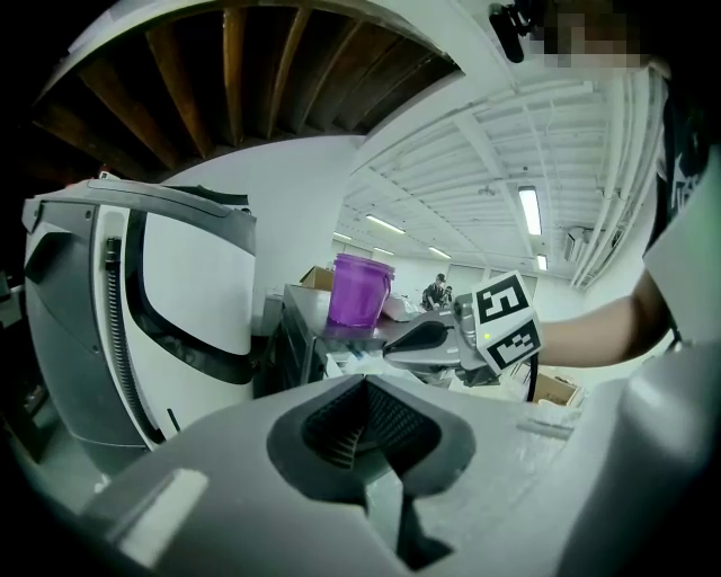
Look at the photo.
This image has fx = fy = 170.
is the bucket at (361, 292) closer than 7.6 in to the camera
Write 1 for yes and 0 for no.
0
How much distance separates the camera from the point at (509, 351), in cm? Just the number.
12.7
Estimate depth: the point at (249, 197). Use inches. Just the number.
46.8
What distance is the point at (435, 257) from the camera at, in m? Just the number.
5.802
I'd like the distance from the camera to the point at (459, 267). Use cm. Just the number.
564.0
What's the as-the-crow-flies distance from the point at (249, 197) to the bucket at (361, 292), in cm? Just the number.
147.2
